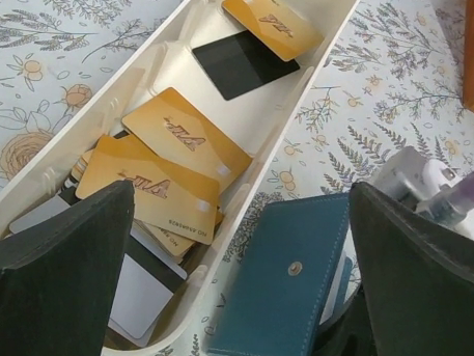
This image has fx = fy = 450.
Along its longest axis, how long is the orange-yellow card seen at (168,125) (mm)? Number only.
84
How far do you reckon the orange-yellow card seen at (168,125) is from the blue card holder seen at (267,328) (mm)? Number only.
153
